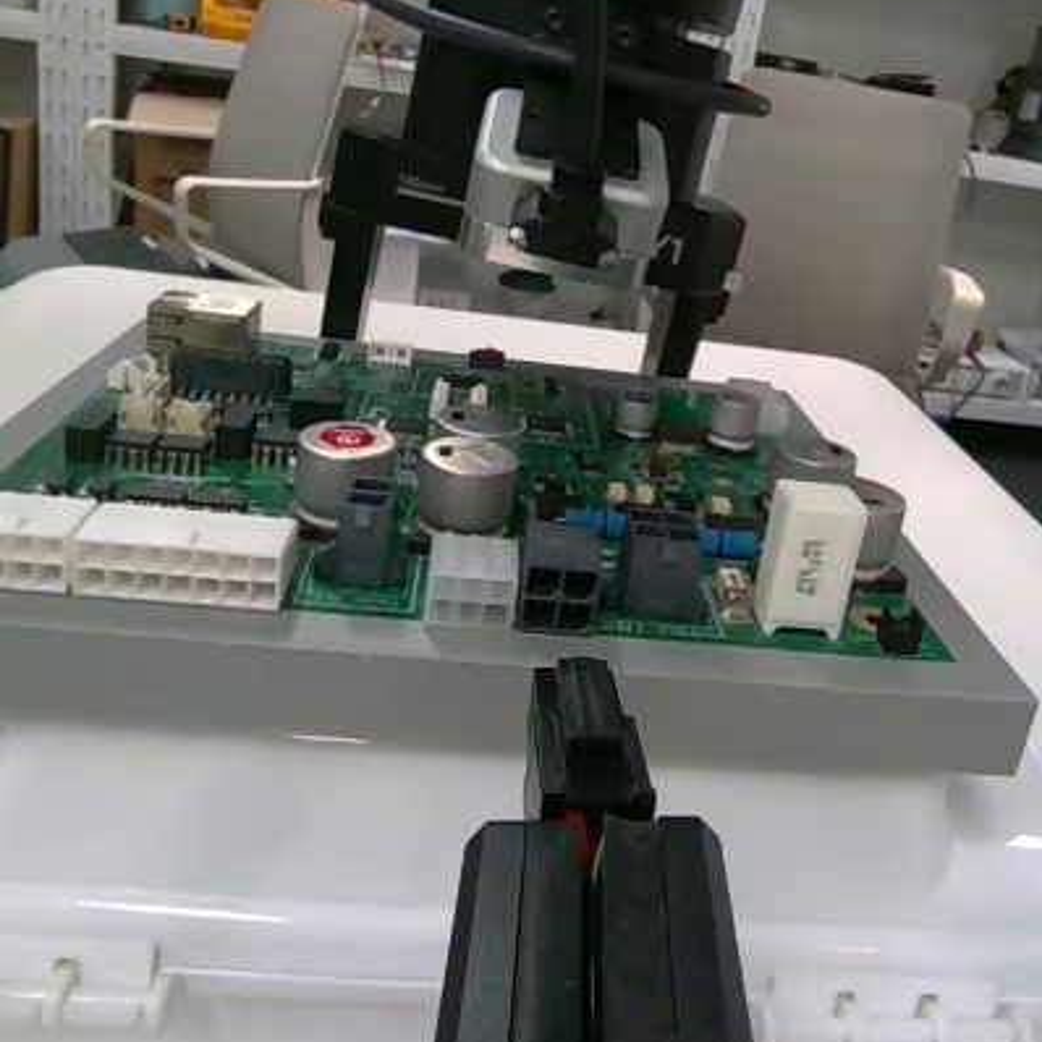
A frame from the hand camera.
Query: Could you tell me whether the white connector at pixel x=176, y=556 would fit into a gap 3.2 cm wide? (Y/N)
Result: Y
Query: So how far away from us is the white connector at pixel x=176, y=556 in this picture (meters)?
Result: 0.158 m
